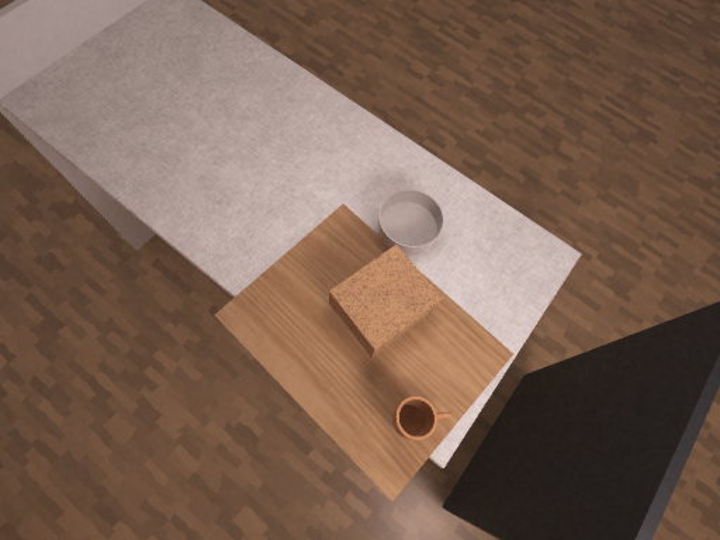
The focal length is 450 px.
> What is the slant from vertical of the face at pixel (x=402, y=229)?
90 deg
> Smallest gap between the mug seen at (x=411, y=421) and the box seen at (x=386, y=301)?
0.100 metres
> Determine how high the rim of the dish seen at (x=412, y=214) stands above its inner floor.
0.045 metres
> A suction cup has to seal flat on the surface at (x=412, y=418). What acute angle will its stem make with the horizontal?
90 deg
